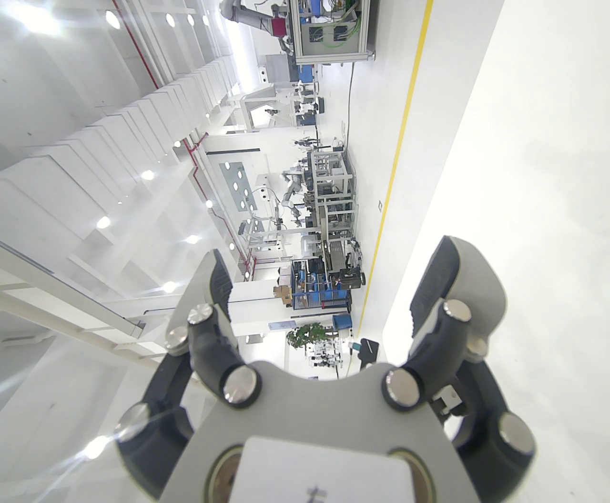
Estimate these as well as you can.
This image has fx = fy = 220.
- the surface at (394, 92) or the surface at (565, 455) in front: The surface at (565, 455).
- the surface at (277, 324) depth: 581 cm.
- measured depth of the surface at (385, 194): 261 cm.
